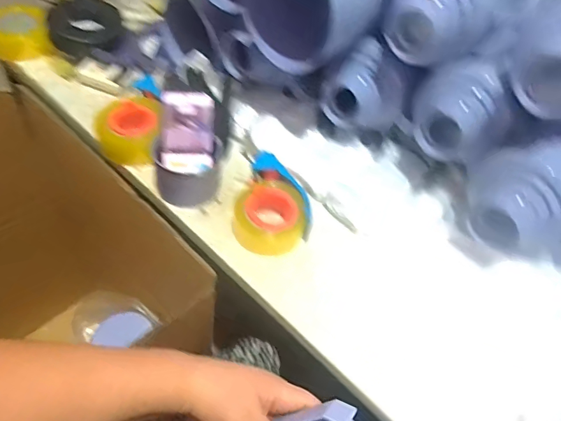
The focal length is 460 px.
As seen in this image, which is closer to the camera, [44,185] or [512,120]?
[512,120]

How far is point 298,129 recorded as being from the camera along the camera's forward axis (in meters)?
0.826

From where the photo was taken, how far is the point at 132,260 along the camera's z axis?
108.7 centimetres

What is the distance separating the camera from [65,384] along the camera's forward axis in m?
0.327

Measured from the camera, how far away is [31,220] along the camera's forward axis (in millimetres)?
931

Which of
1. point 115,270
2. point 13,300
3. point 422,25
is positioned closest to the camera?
point 422,25

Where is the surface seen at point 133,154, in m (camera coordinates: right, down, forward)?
(-0.257, -0.098, 0.791)

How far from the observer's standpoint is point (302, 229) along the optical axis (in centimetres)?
69.3

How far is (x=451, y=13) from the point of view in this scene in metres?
0.631

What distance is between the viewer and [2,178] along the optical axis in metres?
0.854

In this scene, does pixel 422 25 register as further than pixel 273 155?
No

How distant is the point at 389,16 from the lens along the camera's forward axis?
67.8 centimetres

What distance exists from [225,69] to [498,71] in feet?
1.527

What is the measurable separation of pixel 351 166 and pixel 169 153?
31.0cm

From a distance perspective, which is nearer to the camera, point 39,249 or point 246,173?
point 246,173

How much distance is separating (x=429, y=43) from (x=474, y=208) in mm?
245

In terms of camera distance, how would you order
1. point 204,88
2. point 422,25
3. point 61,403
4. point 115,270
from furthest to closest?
point 115,270 > point 204,88 > point 422,25 > point 61,403

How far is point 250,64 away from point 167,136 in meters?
0.213

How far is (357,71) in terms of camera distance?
750mm

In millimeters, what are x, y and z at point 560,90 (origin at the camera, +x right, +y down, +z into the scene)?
(340, -145, 559)

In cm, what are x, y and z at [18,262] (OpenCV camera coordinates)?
(-54.6, 10.8, 94.1)

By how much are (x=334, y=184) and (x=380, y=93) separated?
0.550 ft

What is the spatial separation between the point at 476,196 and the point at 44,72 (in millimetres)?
825
